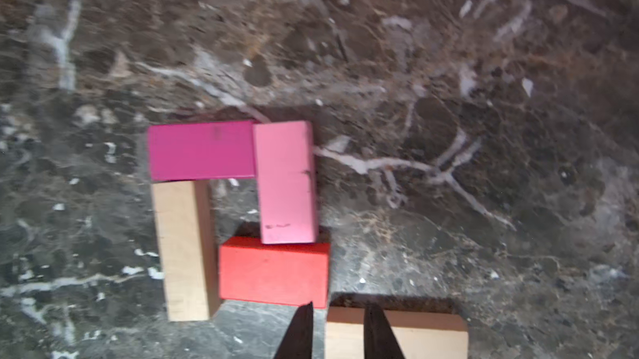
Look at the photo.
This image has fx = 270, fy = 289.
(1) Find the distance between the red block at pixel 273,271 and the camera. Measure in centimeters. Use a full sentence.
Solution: The z-distance from the camera to the red block at pixel 273,271 is 14.9 cm.
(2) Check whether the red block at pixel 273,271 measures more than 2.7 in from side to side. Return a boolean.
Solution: false
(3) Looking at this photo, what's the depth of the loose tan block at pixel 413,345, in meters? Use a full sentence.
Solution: The loose tan block at pixel 413,345 appears at a camera distance of 0.145 m.
